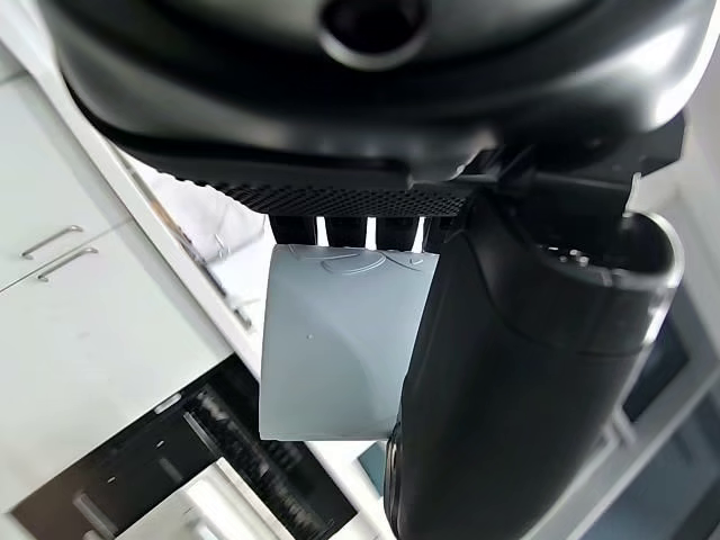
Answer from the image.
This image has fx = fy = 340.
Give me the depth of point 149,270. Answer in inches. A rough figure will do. 33 inches.
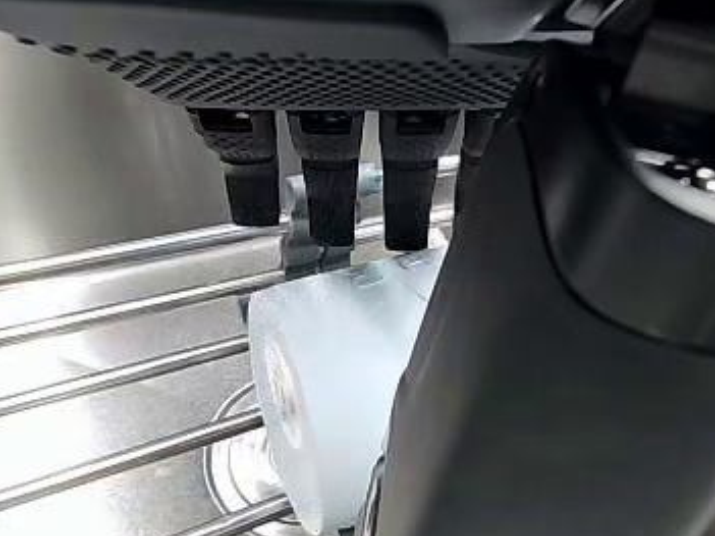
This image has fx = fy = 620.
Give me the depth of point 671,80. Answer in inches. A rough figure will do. 2 inches.
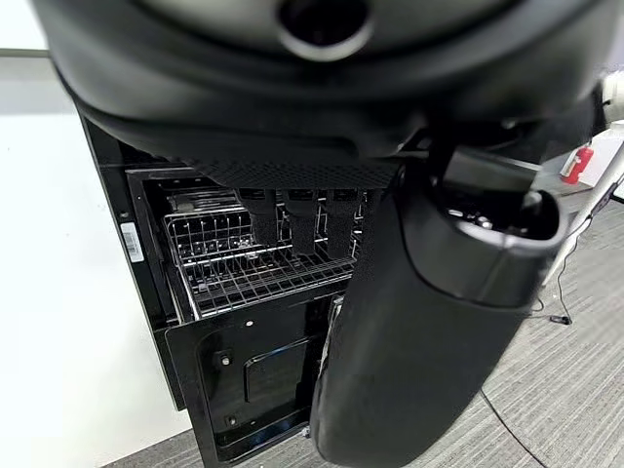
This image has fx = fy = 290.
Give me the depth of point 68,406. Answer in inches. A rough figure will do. 18 inches.
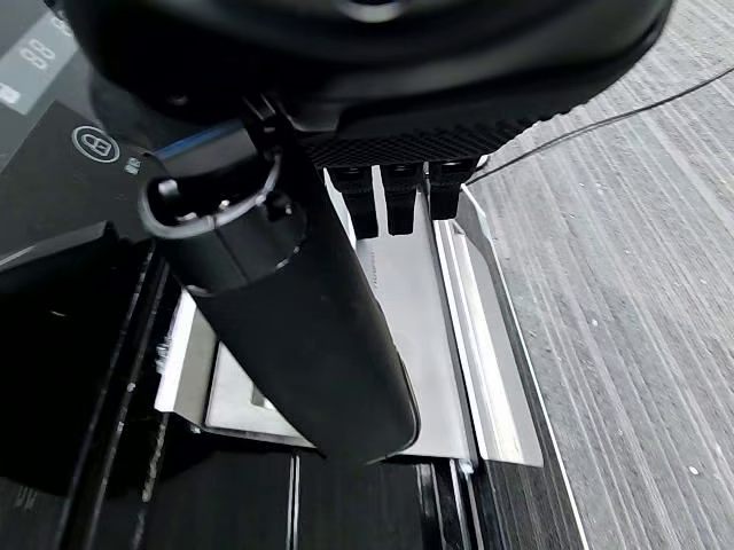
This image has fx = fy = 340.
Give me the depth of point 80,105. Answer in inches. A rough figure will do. 7 inches.
